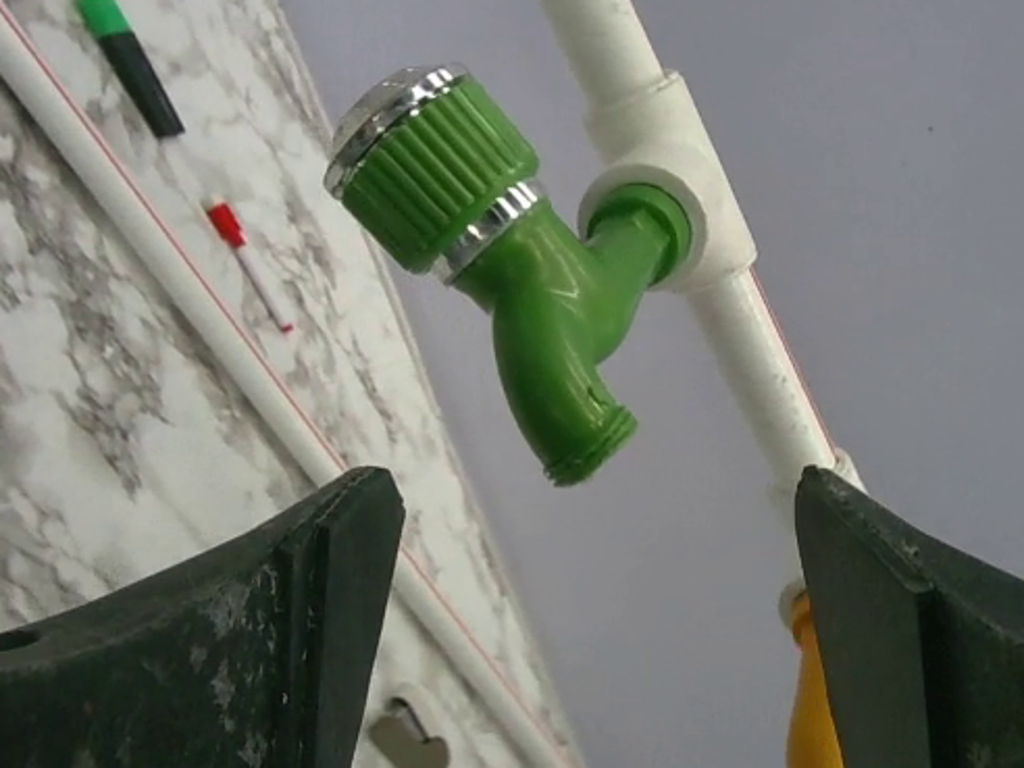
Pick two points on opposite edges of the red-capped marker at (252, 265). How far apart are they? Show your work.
Physical span ≈ 10.5 cm
Endpoints: (214, 205), (292, 328)
Span in pixels = √((292 − 214)² + (328 − 205)²) = 146 px
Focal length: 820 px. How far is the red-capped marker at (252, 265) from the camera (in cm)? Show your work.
Distance from the camera = focal length × physical span / span in pixels = 820 × 10.5 / 146 = 59.0 cm
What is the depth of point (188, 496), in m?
0.503
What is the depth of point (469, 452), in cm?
79.6
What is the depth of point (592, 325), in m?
0.167
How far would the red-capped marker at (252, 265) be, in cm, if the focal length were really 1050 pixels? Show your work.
Distance from the camera = focal length × physical span / span in pixels = 1050 × 10.5 / 146 = 75.5 cm
